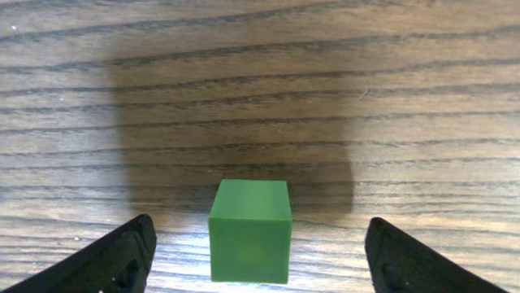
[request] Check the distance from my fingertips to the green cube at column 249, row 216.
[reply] 1.8 centimetres
